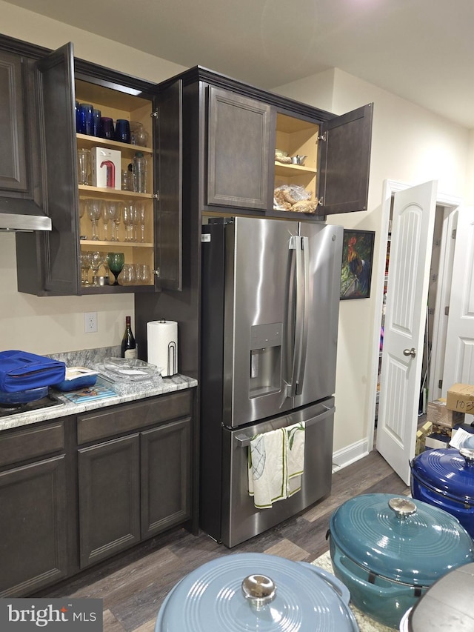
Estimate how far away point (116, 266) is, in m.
2.414
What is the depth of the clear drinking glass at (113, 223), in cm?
244.5
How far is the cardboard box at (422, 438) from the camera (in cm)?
327.1
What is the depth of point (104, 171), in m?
2.342
